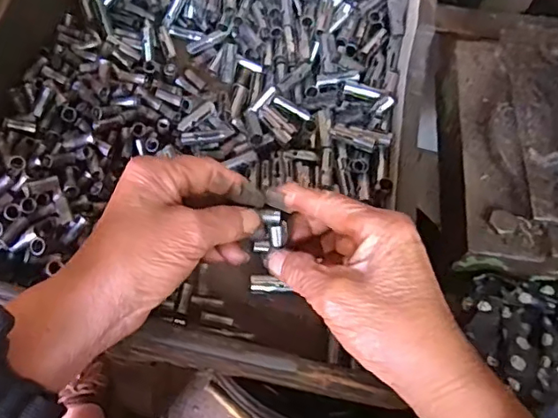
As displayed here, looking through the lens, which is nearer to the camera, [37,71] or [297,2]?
[37,71]

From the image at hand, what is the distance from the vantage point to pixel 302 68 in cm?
49.1

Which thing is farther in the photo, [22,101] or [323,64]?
[323,64]

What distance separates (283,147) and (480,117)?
0.529 feet

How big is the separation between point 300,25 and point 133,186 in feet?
0.940

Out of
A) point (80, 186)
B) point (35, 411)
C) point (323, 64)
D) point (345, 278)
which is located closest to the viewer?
point (35, 411)

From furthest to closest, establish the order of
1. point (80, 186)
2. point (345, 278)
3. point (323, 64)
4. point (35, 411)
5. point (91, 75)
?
point (323, 64) → point (91, 75) → point (80, 186) → point (345, 278) → point (35, 411)

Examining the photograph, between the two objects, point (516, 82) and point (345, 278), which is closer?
point (345, 278)

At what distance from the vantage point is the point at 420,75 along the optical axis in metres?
0.469

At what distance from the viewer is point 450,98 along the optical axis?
50.4 cm

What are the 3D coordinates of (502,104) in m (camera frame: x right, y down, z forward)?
(0.176, -0.085, 0.467)

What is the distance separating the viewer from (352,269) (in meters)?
0.309

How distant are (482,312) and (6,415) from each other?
1.084ft

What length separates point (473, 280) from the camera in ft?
1.468

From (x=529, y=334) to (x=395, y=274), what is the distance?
179 mm

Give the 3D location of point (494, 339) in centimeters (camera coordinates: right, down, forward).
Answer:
(15.0, 9.2, 42.5)

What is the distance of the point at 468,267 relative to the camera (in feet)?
1.467

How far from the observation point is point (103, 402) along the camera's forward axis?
68.4cm

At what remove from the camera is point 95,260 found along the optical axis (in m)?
0.266

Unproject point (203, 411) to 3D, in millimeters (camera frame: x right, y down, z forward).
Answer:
(-104, 270, 743)

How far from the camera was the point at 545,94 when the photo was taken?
45.9cm

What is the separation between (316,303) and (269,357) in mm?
73

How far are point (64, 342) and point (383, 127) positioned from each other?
32.1 cm
